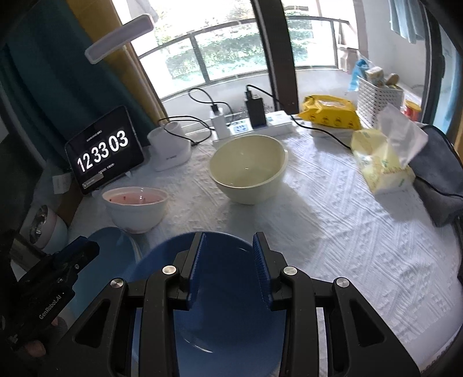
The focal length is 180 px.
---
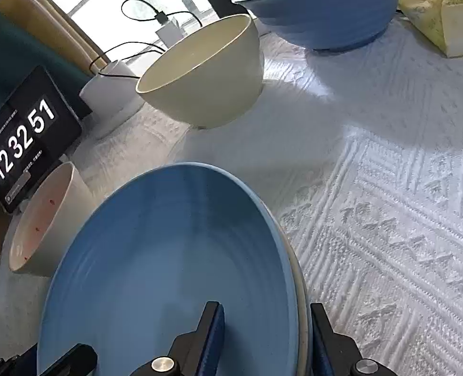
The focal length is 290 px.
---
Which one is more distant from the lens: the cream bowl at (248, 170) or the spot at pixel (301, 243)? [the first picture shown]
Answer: the cream bowl at (248, 170)
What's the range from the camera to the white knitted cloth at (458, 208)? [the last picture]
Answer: 11.1 cm
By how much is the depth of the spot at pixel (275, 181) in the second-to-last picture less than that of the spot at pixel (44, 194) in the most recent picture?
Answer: 6.0 cm
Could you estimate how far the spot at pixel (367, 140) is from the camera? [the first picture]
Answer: 23.6 cm
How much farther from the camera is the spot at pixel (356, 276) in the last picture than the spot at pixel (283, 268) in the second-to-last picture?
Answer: 4.1 cm
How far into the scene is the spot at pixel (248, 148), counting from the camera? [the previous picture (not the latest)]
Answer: 29.9 cm
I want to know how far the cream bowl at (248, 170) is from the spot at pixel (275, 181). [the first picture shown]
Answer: 9.5 cm
